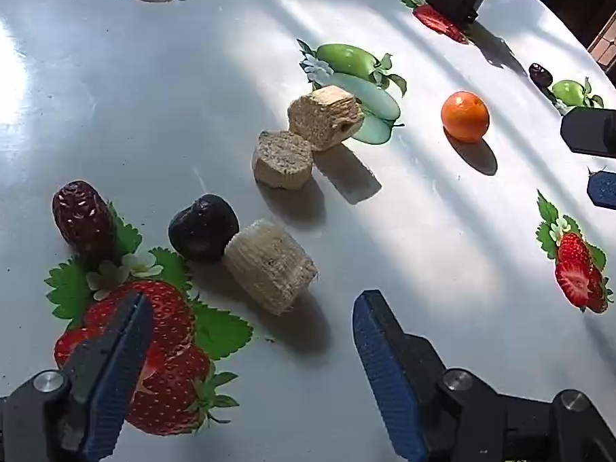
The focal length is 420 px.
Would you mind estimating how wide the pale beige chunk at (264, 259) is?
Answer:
31 millimetres.
